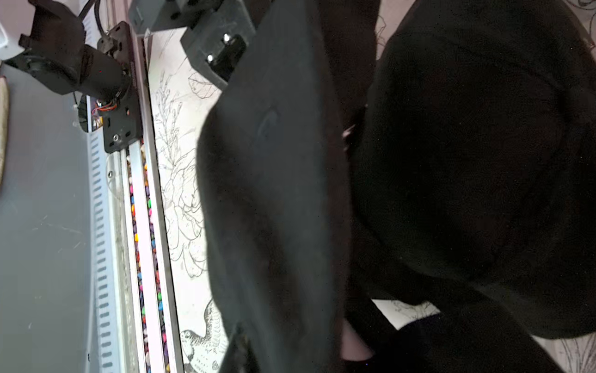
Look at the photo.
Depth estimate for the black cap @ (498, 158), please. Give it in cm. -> 17.4 centimeters
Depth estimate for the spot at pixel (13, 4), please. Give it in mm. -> 283 millimeters
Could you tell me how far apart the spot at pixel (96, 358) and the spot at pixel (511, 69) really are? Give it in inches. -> 20.1 inches
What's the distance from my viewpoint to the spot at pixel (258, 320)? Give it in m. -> 0.079 meters
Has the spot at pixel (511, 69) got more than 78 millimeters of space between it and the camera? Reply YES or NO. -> YES
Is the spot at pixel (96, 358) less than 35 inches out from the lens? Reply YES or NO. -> YES
